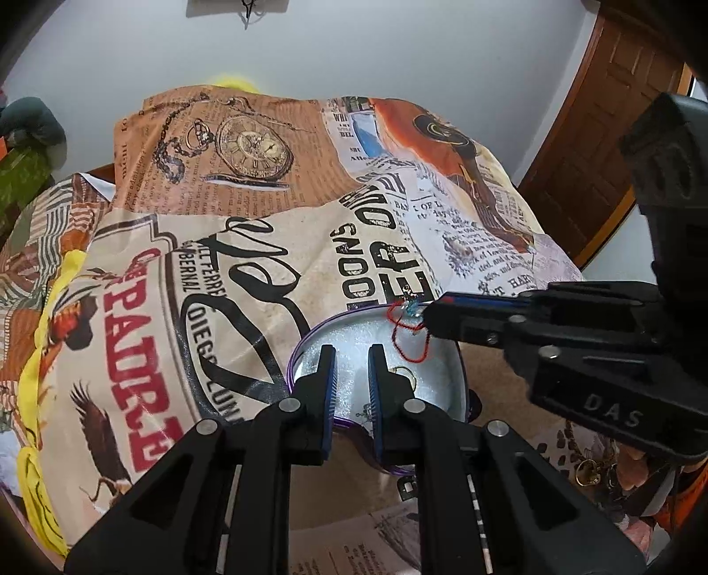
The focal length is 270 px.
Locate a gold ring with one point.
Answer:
[405, 376]

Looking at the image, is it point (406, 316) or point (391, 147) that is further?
point (391, 147)

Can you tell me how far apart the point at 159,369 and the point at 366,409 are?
12.2 cm

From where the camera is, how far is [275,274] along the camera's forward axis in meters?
0.197

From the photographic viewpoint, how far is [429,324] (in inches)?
5.07

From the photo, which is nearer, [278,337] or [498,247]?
[278,337]

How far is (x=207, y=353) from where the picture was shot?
141mm

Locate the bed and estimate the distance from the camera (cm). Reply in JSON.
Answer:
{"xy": [266, 266], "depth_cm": 20.3}

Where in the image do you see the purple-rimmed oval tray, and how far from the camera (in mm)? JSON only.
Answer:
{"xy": [310, 341], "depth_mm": 140}

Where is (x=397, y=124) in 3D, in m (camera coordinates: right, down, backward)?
(0.096, -0.363, -0.534)

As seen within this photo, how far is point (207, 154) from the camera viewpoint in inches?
11.79

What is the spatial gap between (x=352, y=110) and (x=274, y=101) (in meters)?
0.196

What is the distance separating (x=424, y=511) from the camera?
45 mm

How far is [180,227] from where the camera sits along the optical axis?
0.268 metres

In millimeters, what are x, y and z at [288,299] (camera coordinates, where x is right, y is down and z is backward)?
(-43, 9, -172)

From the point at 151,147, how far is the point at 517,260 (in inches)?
18.17

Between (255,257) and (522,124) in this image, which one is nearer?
(255,257)

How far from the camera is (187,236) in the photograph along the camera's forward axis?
266 mm

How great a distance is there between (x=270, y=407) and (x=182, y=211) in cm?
30.0

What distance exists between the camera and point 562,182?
141.3 cm
